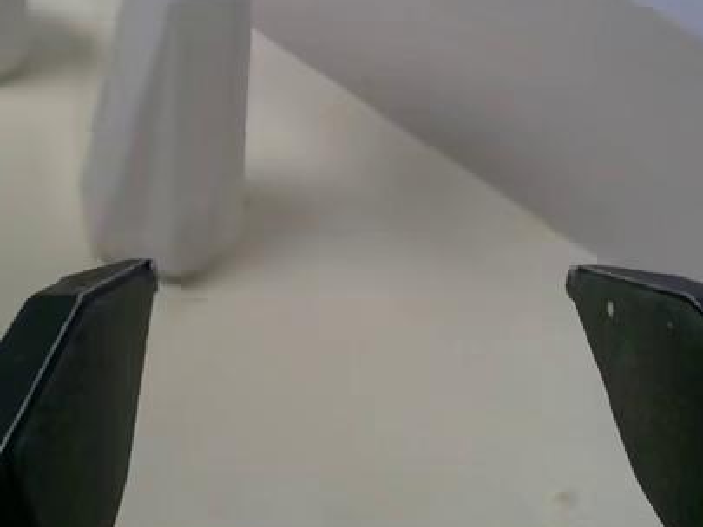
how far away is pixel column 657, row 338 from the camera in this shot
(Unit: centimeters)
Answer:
8.5
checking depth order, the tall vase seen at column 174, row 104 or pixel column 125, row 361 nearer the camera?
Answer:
pixel column 125, row 361
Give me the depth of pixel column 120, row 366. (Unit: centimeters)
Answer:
8.6
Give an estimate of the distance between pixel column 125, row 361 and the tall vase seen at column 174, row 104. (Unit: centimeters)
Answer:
19.4
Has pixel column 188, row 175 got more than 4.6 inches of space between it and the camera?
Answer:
Yes.
